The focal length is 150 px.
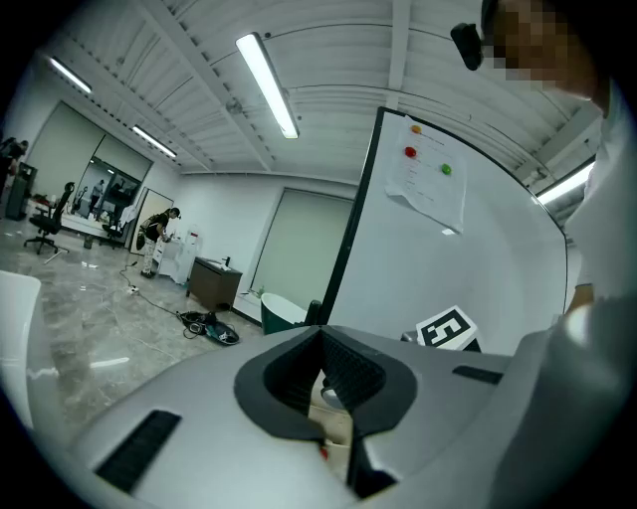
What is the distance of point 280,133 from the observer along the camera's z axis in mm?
1877

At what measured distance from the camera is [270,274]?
2.556 metres

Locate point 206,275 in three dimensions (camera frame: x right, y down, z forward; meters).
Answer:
(-1.886, 0.373, 2.178)

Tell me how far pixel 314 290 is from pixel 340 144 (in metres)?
2.252

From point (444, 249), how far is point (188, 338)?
7.440 feet

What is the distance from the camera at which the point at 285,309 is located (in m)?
2.014

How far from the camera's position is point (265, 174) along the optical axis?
113.75 inches

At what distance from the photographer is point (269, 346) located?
77mm

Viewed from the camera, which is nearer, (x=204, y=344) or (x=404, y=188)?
(x=404, y=188)

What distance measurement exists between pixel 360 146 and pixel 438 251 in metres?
2.119

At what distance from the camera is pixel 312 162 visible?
241.0cm

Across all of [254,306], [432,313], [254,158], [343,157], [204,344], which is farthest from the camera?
[254,158]

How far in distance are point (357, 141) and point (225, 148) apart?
265.6cm

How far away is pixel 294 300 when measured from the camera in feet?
7.929

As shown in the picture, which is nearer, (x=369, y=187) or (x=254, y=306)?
(x=369, y=187)

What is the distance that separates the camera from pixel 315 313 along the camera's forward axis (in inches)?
10.24

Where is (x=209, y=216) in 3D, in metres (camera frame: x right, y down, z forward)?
(-2.499, -0.866, 2.955)

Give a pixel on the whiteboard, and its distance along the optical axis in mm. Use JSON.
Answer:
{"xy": [448, 258], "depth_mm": 258}
